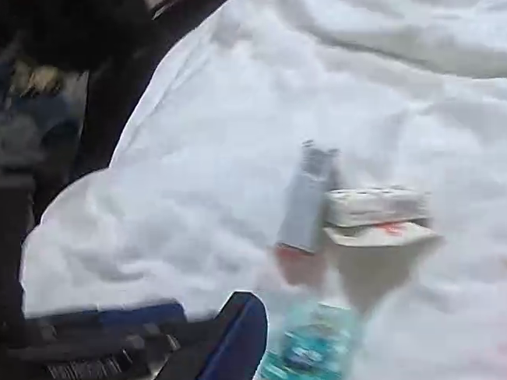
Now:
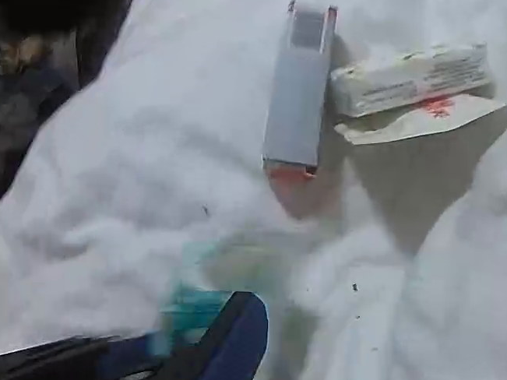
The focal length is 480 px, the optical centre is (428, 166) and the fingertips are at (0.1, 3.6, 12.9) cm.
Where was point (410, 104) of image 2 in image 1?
[376, 223]
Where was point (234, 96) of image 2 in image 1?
[257, 193]
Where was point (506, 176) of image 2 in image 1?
[426, 276]
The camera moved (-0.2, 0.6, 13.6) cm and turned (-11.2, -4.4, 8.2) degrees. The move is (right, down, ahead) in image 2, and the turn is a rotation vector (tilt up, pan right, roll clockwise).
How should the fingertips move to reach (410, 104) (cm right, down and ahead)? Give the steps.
In image 1: (376, 223)
Lens distortion: too large to triangulate
Depth by eye ≈ 22.3 cm
Right of the camera = (x − centre x) × depth ÷ focal length = (410 − 428) × 22.3 ÷ 480 = -0.8 cm
Down from the camera = (y − centre y) × depth ÷ focal length = (104 − 166) × 22.3 ÷ 480 = -2.9 cm
Offset = (right, down, depth) − fingertips = (-0.8, -2.9, 22.3) − (0.1, 3.6, 12.9) = (-0.9, -6.5, 9.4) cm
If I closed now, would that point be between the fingertips? no
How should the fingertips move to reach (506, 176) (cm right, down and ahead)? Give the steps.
In image 1: (426, 276)
Lens distortion: small
Corrected for the turn = (426, 276) rotated by (11.2, 4.4, -8.2) degrees = (471, 177)
Parallax in x = 471 − 506 = -35 px
Pixels from centre = 471 − 428 = 43 px
Depth = (focal length × move right − pixels from centre × move ahead) ÷ parallax = (480 × (-0.2) − 43 × 13.6) ÷ (-35) = (-96 − 584.8) ÷ (-35) = -680.8 ÷ (-35) = 19.5 cm
Right of the camera = (x − centre x) × depth ÷ focal length = (506 − 428) × 19.5 ÷ 480 = 3.2 cm
Down from the camera = (y − centre y) × depth ÷ focal length = (176 − 166) × 19.5 ÷ 480 = 0.4 cm
Offset = (right, down, depth) − fingertips = (3.2, 0.4, 19.5) − (0.1, 3.6, 12.9) = (3.1, -3.2, 6.6) cm
If I closed now, would that point be between the fingertips? no
